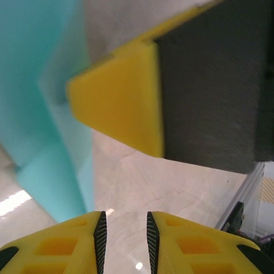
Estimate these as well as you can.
The paper at <3, 75> sits 8.3 cm from the gripper's fingertips.
